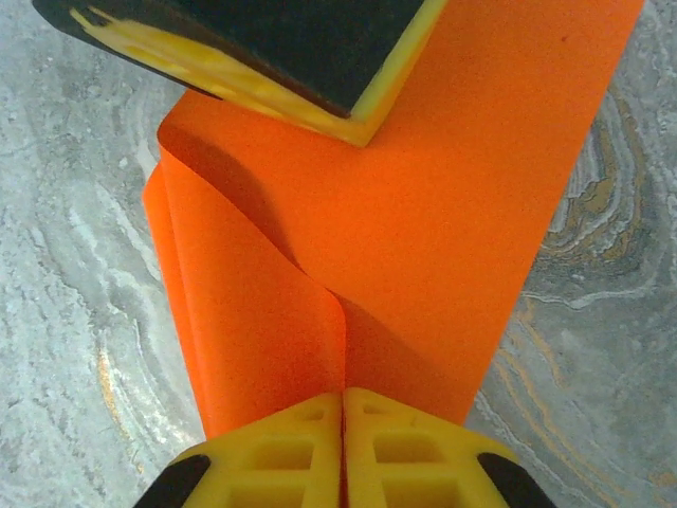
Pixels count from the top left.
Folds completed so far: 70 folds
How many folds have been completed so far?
So far, 70 folds have been completed.

For this image, determine the depth of the point at (x=200, y=291). Measure in cm.
Around 10.0 cm.

The paper at (x=455, y=233) is less than 20 cm from camera, true?
Yes.

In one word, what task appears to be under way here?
Folding

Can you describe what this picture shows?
A yellow gripper is at the folded-over part of an orange sheet on a grey marbled surface, with a black and yellow object resting on the sheet's far end.

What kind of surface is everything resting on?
A grey, marbled stone-like surface

Report the depth value at the point at (x=10, y=378). Measure in cm.
Around 10.6 cm.

